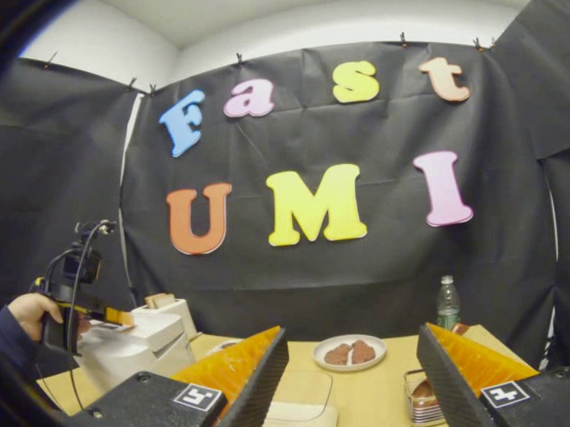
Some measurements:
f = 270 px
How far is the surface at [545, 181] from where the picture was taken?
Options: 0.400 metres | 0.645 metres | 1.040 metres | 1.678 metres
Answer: 0.645 metres
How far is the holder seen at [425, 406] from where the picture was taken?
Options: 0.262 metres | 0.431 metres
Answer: 0.262 metres
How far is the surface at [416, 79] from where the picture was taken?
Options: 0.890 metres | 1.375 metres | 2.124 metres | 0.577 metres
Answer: 0.890 metres
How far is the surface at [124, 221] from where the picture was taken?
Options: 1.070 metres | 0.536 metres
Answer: 1.070 metres
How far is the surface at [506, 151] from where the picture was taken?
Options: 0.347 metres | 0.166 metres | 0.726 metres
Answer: 0.726 metres
